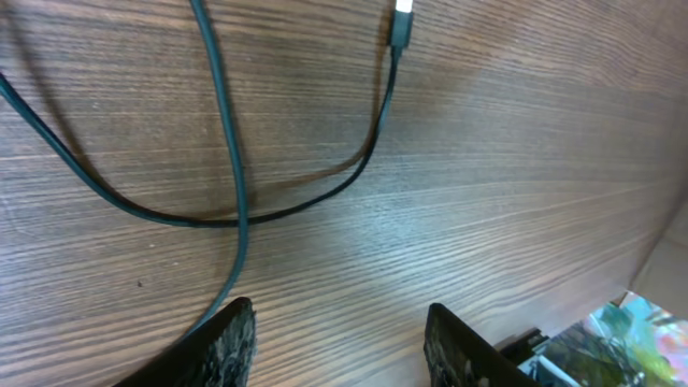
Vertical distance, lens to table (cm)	14.9
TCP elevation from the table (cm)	9.2
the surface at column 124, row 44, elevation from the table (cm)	0.0
